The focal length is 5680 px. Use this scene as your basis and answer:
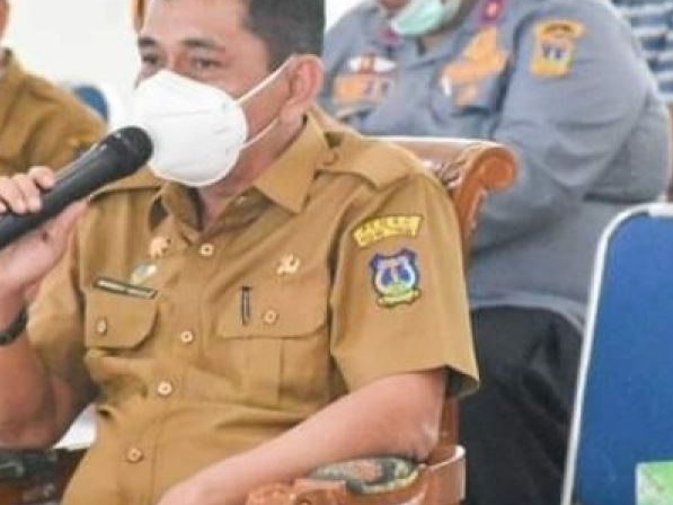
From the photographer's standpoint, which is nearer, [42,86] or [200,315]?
[200,315]

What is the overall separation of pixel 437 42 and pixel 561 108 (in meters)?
0.47

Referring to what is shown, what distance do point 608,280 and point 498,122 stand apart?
2.89ft

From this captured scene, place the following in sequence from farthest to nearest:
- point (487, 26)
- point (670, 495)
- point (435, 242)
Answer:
1. point (487, 26)
2. point (670, 495)
3. point (435, 242)

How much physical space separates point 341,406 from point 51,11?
9.98 meters

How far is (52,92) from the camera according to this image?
9903 millimetres

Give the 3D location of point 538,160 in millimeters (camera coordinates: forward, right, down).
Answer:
(8445, 300, -137)

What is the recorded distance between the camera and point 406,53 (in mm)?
9096

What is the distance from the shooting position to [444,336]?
575 centimetres

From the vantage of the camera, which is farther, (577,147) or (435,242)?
(577,147)

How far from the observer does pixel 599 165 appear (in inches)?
337

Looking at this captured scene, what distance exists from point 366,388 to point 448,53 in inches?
127

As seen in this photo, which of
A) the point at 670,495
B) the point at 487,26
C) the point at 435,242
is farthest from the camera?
the point at 487,26

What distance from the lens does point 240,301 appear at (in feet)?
19.3

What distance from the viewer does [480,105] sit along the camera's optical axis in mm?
8689

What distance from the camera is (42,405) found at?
6.10m

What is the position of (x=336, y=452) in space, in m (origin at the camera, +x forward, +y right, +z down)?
(5.58, 0.00, 0.20)

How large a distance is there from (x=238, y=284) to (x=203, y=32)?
0.27 metres

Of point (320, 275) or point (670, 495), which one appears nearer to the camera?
point (320, 275)

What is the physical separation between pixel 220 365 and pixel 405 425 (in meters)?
0.27

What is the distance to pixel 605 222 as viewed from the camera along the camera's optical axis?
341 inches

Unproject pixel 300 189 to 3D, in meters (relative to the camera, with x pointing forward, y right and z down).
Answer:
(5.93, -0.04, -0.07)

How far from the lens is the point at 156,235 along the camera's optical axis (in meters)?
6.09
